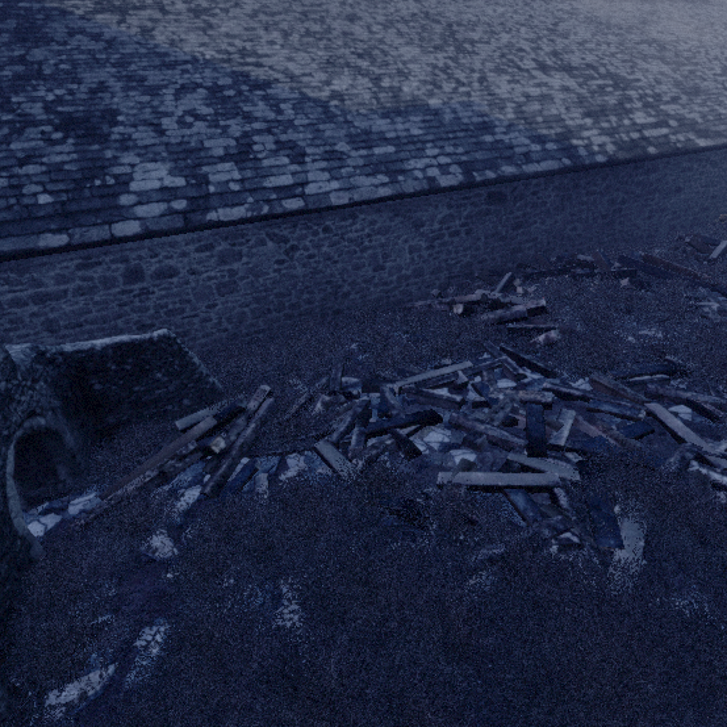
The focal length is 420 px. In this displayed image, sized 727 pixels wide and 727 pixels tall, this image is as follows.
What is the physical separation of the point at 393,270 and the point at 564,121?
22.3ft

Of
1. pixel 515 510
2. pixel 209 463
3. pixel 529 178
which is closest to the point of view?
pixel 515 510

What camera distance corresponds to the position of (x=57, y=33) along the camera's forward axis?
9.16 metres

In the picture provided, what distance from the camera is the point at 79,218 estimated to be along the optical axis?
7.56m

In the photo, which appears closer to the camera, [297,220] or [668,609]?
[668,609]

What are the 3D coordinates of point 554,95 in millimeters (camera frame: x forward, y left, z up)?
(11665, -5557, 7821)

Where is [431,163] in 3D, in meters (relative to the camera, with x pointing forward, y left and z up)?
(9.68, -1.63, 4.75)

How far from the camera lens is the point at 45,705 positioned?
3.54 meters

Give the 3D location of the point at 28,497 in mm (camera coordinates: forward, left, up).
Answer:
(5658, 4281, -1698)

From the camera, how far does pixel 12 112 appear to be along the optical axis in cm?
817

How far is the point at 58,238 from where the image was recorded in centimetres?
733

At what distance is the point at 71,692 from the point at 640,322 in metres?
9.65

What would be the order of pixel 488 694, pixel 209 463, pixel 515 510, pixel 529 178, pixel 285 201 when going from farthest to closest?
pixel 529 178
pixel 285 201
pixel 209 463
pixel 515 510
pixel 488 694

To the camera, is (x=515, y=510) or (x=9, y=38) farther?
(x=9, y=38)

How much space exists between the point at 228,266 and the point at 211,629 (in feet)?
21.8

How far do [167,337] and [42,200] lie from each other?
156 inches

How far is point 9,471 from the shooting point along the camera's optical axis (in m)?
4.37

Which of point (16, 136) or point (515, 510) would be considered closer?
point (515, 510)

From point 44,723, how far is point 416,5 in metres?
17.0

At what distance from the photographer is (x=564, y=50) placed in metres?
13.0

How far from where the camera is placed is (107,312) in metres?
8.14

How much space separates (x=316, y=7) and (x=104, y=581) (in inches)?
555

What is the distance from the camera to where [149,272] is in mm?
8130
